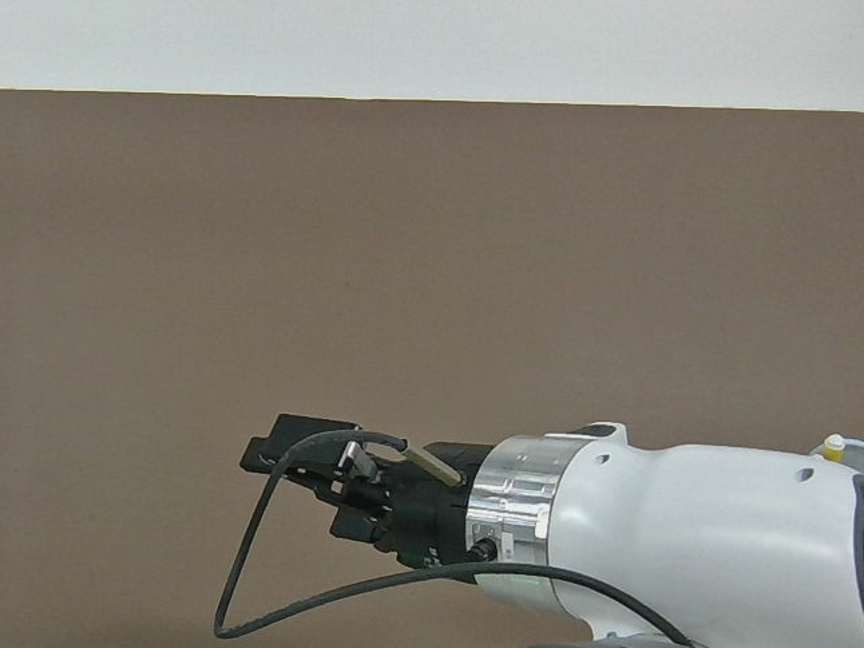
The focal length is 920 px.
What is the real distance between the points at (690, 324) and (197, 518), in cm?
51.7
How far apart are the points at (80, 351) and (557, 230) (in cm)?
48.9
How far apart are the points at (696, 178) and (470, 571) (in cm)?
63.4
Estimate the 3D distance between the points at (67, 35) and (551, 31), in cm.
49.8
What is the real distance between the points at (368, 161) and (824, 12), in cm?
50.8
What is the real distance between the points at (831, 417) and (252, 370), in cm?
56.6
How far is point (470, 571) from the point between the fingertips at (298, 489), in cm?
16.2
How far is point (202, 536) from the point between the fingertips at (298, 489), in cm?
28.9
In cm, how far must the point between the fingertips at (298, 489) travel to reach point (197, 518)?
29.3
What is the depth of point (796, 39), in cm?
95.6
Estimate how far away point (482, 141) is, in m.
0.930
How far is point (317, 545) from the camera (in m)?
0.869
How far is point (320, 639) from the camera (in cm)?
85.8
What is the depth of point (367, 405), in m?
0.891
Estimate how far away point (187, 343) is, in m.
0.897
